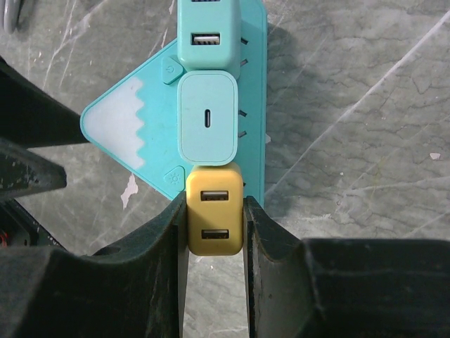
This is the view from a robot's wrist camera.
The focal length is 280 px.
**Jaw opening for the yellow plug?**
Around 1.0in across.

**How long is the teal socket near column 208, row 110 at its longest point?**
That's around 1.6in.

**Need the yellow plug's length.**
Approximately 1.7in.

**Is the teal socket near column 208, row 110's width under 0.43in?**
Nope.

**Please report the distance between the lens and the yellow plug.**
The camera is 5.0in from the yellow plug.

**Say the depth of the teal socket near column 208, row 110.**
Depth: 4.9in.

